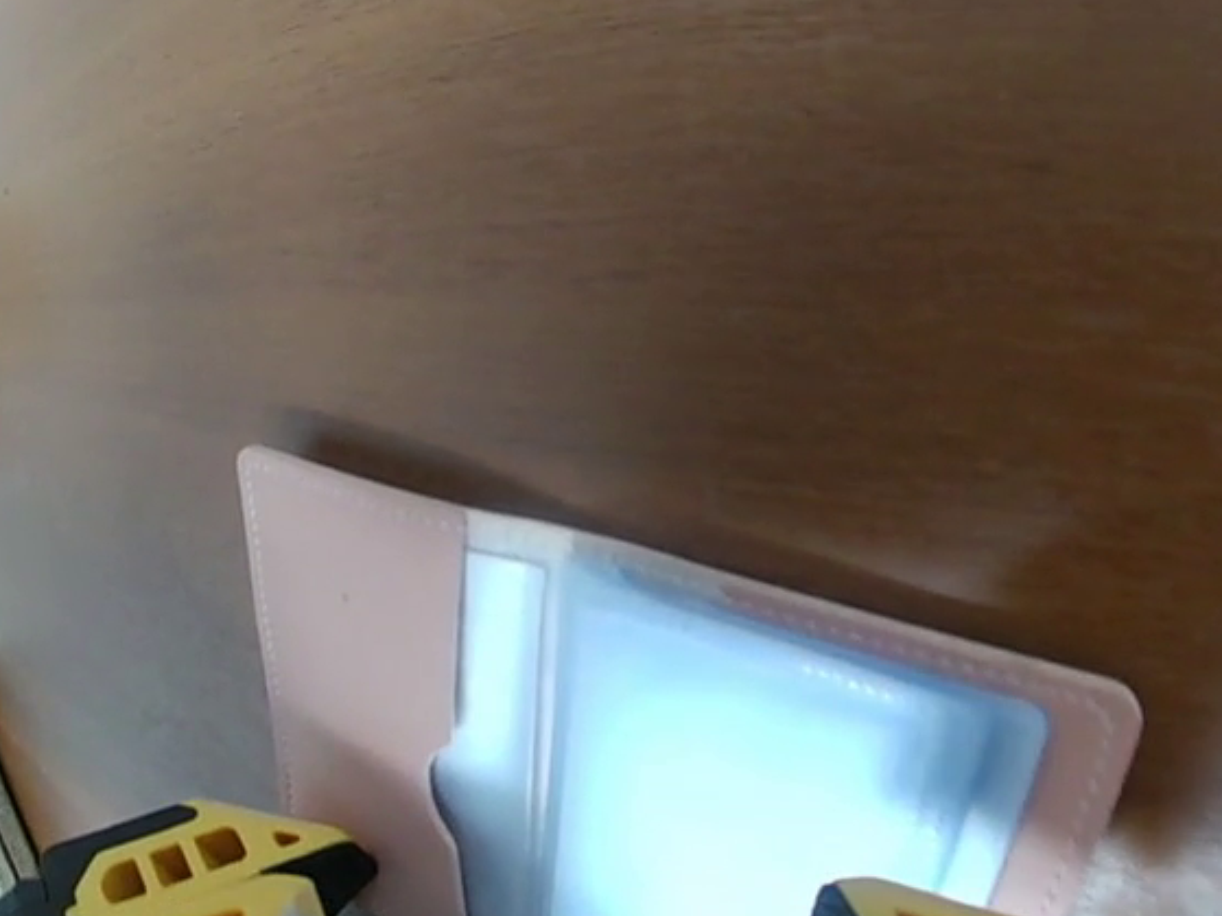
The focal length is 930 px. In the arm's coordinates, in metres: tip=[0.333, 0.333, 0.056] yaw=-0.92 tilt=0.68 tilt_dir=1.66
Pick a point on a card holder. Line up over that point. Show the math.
Card holder: pixel (604, 750)
Going straight down, the gripper lands at: (779, 758)
Offset right in the image ≈ -0.030 m
Offset up in the image ≈ -0.006 m
Image right, in the arm's axes = (cos(yaw), sin(yaw)) = (cos(-0.92), sin(-0.92)) = (0.606, -0.796)
Image up, in the arm's axes = (-sin(yaw), cos(yaw)) = (0.796, 0.606)
Move = offset right · image right + offset up · image up = -0.030 · (0.606, -0.796) + (-0.006) · (0.796, 0.606) = (-0.023, 0.020) m
Goal = tip + move = (0.333, 0.333) + (-0.023, 0.020) = (0.310, 0.353) m
Distance to move = √((-0.023)² + 0.020²) = 0.030 m
Lined up before moving (within 0.02 m)? 0.030 ≥ 0.02, so no
